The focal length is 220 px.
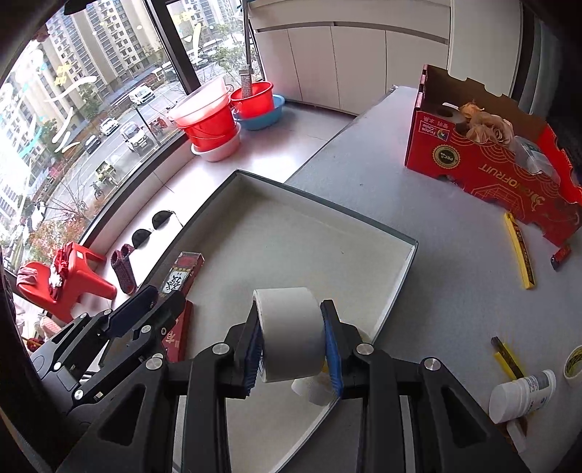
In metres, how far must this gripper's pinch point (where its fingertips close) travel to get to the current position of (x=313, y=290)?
0.069

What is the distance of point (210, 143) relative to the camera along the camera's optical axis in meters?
1.097

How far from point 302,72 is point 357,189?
128.4cm

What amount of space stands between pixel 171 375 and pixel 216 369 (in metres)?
0.019

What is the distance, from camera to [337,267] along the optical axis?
0.203 metres

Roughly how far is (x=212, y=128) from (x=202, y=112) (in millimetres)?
123

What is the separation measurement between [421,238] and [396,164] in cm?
11.1

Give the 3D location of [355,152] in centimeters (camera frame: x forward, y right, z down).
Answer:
(27.7, 8.5, -13.1)

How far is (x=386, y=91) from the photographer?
0.850 m

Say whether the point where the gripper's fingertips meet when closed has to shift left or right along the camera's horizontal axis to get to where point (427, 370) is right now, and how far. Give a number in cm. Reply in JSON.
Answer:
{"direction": "right", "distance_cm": 4.5}

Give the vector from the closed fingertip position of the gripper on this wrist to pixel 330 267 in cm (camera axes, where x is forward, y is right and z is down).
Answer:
(7.5, 3.2, -1.9)

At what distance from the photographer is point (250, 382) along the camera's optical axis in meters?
0.070

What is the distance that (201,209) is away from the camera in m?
0.226

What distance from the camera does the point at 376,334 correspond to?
140 mm

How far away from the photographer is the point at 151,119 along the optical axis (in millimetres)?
1029

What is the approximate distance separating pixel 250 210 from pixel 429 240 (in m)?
0.199

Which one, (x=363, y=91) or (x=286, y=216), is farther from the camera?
(x=363, y=91)

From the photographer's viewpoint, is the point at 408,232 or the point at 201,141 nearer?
the point at 408,232

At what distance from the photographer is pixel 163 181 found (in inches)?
48.39

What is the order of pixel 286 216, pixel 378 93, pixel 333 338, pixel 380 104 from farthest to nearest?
pixel 378 93, pixel 380 104, pixel 286 216, pixel 333 338

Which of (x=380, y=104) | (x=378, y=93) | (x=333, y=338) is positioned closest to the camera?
(x=333, y=338)

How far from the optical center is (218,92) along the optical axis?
2.920 ft

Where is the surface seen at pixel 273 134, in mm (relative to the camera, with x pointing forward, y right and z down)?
(1238, -124, -696)

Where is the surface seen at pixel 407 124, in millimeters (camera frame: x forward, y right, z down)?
(294, 187, -205)

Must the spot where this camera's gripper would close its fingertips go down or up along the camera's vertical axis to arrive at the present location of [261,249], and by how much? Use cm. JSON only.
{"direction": "up", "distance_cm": 3.6}

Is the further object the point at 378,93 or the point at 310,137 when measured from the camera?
the point at 310,137
